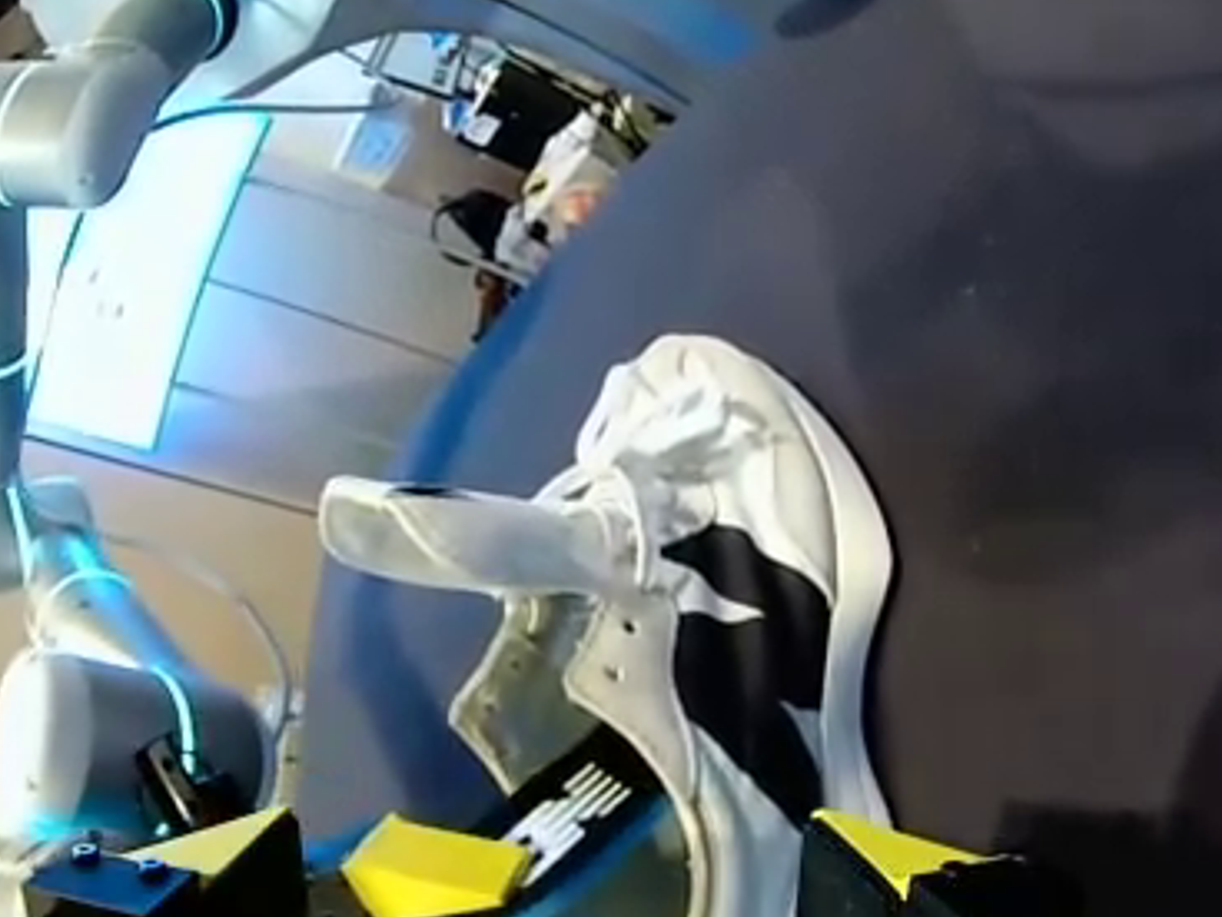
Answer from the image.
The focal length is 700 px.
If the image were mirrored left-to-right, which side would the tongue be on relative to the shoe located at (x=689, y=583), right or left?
right
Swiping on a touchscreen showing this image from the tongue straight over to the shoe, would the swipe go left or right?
right
